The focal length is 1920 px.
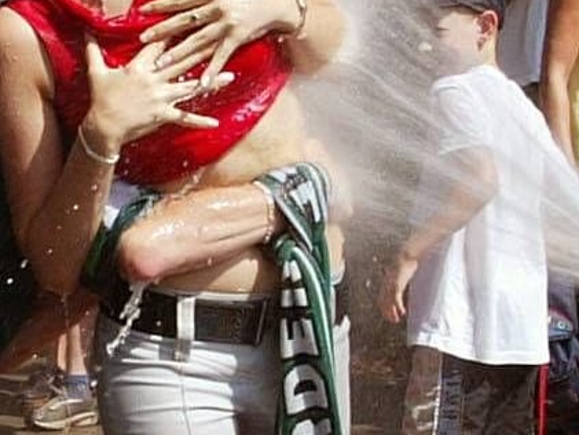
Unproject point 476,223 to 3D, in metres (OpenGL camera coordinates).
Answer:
(0.51, -0.02, -5.26)

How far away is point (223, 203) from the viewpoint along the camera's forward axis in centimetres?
321

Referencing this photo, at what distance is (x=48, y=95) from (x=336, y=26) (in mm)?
552

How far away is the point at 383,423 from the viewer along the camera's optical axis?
8.37 metres

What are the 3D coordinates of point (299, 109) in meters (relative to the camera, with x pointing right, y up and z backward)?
(0.02, 0.20, -3.56)

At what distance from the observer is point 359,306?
926 cm

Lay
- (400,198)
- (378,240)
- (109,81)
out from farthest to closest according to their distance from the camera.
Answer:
(378,240) > (400,198) > (109,81)

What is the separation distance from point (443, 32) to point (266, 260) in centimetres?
190

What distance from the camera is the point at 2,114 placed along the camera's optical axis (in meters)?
3.12

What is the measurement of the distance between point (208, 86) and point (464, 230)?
223cm

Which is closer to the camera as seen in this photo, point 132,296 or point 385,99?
point 132,296

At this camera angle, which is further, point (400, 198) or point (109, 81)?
point (400, 198)

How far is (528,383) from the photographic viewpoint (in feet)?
17.3

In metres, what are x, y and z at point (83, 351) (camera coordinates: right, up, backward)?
(-0.94, -0.61, -8.78)

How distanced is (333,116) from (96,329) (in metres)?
1.63

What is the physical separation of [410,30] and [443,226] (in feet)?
2.58

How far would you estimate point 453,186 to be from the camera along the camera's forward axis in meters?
4.99

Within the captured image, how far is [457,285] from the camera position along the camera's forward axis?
5223 millimetres

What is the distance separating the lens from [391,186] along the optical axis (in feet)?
21.4

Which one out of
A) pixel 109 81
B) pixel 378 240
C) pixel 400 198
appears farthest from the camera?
pixel 378 240

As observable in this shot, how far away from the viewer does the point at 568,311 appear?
5.64 meters

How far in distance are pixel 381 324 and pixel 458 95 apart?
451cm
